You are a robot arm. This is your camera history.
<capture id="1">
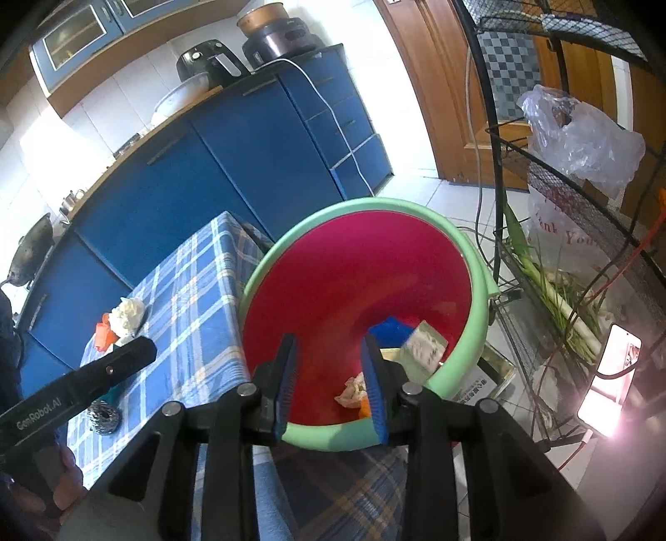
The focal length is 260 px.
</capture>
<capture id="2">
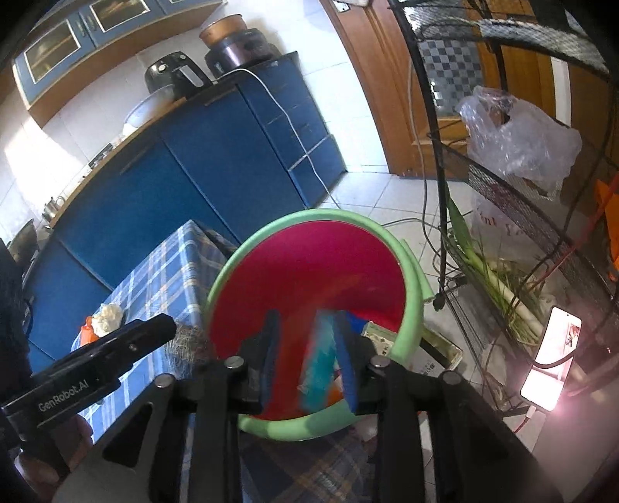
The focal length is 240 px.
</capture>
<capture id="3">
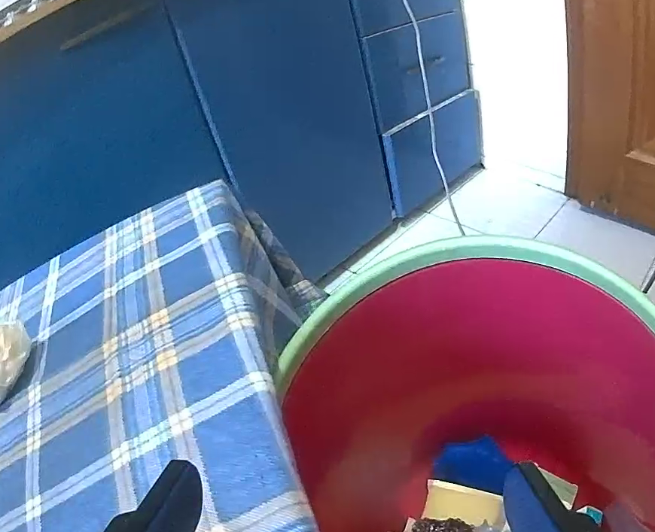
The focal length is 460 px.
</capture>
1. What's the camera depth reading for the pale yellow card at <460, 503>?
14.4 inches
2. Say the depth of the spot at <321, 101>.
35.3 inches
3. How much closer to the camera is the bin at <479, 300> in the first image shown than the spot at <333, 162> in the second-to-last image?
43.3 inches
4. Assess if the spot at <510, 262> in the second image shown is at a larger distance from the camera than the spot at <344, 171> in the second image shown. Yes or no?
No
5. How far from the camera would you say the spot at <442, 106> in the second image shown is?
27.5 inches
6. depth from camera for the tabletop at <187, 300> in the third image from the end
10.9 inches
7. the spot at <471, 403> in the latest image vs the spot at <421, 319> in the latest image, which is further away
The spot at <471, 403> in the latest image
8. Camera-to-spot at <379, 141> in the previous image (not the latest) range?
42.2 inches
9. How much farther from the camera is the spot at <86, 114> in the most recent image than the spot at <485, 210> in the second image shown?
11.8 inches
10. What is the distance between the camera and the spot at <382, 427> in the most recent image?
13.2 inches
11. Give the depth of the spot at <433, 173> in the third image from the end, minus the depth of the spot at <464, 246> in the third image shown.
34.2 inches
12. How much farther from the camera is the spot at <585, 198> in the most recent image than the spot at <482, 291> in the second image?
29.5 inches
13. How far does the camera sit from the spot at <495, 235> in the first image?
16.6 inches
